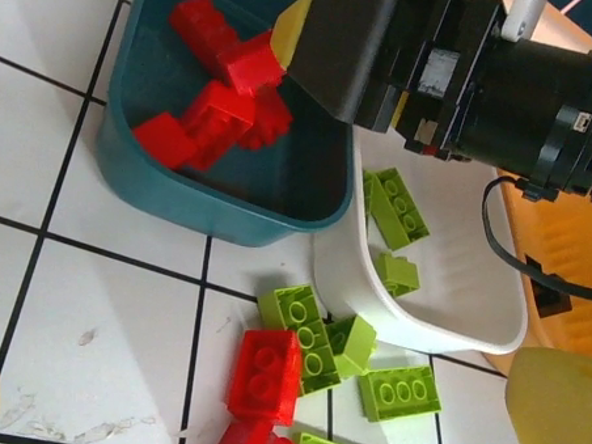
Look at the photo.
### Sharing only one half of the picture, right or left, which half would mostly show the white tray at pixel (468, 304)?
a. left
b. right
b. right

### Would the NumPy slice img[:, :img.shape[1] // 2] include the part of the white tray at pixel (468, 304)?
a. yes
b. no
b. no

